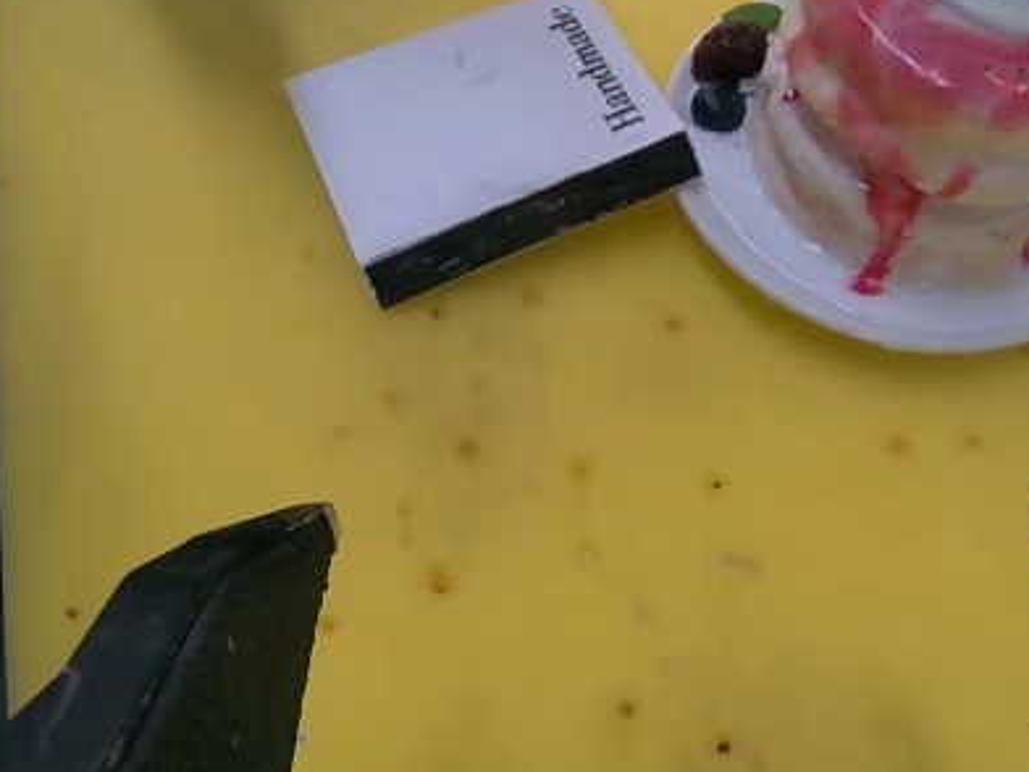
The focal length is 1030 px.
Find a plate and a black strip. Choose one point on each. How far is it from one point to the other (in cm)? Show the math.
Plate: pixel (731, 208), depth ~ 24.7 cm
Black strip: pixel (662, 164), depth ~ 24.9 cm
Gap across the image ~ 2.0 cm
Depth gap = 24.9 - 24.7 = 0.2 cm
Straight-line distance = sqrt(gap across the image**2 + depth gap**2) = sqrt(2.0**2 + 0.2**2) = 2.0 cm
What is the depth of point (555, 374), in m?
0.236
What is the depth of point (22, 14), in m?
0.274
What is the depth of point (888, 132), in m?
0.211
